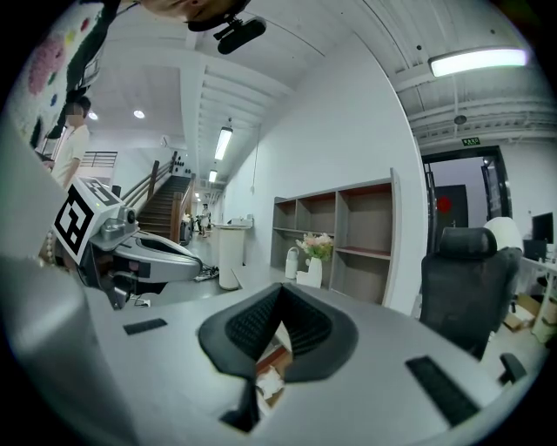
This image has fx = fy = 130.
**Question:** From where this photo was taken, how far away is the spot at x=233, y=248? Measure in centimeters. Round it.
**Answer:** 143cm.

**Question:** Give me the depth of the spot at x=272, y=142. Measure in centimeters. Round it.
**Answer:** 152cm.

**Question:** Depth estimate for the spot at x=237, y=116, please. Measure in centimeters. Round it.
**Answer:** 191cm.

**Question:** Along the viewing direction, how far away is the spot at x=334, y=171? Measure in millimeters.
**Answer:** 739mm.

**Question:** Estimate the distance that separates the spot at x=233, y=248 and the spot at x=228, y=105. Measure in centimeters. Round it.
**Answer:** 221cm.

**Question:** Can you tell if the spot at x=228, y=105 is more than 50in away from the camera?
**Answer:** Yes.

